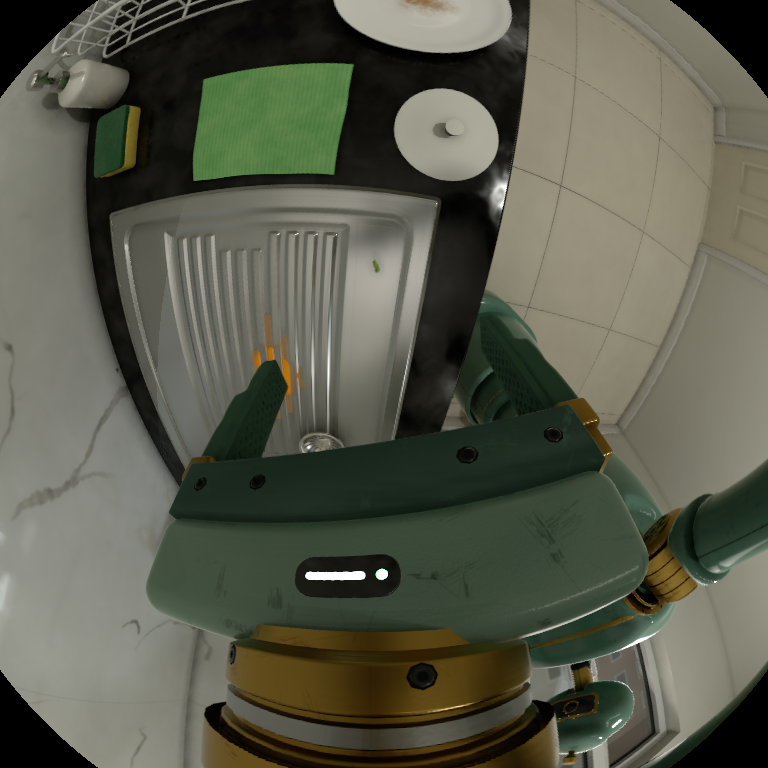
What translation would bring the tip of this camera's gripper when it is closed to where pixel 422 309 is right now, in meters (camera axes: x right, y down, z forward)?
(0.052, -0.078, 0.203)

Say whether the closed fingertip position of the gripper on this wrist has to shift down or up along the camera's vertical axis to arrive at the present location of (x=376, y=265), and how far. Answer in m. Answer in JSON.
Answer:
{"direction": "up", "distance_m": 0.123}

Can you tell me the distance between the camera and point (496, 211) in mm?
279

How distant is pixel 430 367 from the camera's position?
0.41 meters

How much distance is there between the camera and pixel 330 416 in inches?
18.36

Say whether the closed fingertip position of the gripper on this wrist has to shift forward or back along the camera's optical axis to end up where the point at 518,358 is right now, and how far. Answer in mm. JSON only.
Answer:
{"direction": "back", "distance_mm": 47}

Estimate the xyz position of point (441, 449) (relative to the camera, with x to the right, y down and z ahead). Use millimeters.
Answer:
(13, 14, 62)

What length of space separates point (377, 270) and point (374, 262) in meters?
0.01

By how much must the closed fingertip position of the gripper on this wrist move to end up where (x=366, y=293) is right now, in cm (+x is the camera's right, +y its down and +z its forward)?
(-1.8, -9.5, 19.2)

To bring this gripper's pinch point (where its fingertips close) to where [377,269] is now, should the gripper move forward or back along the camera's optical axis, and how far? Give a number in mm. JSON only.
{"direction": "forward", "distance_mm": 172}

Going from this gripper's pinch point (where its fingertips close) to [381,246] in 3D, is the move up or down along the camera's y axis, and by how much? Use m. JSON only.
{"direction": "up", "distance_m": 0.144}

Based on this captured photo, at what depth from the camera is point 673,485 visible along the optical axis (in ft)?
3.56

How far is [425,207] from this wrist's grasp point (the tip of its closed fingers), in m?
0.23

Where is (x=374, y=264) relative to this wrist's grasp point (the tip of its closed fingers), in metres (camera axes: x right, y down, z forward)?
(-0.008, -0.124, 0.168)

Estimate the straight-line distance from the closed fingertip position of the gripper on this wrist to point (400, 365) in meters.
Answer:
0.25

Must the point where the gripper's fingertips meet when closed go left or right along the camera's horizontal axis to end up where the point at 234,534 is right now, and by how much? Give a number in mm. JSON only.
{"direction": "left", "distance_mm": 29}

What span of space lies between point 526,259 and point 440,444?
4.301 ft

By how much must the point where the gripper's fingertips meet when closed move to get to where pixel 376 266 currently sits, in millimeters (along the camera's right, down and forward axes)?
(-5, -122, 170)

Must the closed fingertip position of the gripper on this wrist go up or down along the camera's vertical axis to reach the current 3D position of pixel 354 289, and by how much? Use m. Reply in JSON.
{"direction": "up", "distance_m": 0.100}
